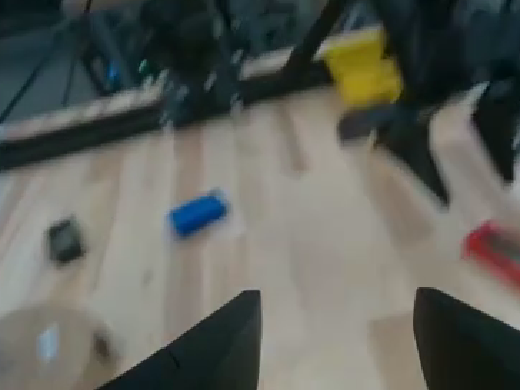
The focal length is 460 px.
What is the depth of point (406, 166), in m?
0.39
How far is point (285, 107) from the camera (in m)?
0.69
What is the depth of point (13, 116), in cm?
316.3
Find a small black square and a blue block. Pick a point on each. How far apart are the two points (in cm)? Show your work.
Small black square: pixel (65, 233), depth ~ 52.8 cm
Blue block: pixel (205, 210), depth ~ 50.3 cm
Offset across the image ~ 16.8 cm
Depth offset = 52.8 - 50.3 = 2.5 cm
Straight-line distance = sqrt(offset across the image**2 + depth offset**2) = sqrt(16.8**2 + 2.5**2) = 17.0 cm
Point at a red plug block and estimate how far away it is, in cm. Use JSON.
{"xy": [513, 257], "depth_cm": 37.6}
